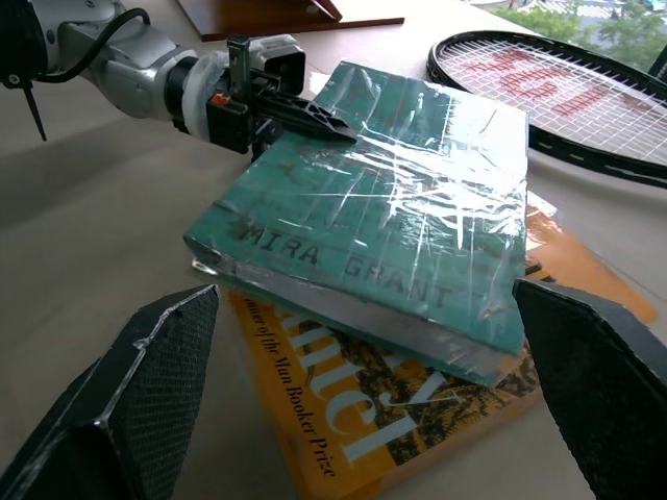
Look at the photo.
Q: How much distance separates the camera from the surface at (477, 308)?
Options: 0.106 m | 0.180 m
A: 0.180 m
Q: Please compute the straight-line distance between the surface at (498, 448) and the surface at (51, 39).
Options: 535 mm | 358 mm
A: 358 mm
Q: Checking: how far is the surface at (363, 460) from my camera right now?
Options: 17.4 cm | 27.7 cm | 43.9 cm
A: 17.4 cm
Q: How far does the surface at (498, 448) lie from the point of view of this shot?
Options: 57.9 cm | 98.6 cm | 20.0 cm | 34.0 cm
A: 20.0 cm
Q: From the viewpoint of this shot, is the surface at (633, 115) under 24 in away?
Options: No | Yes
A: Yes
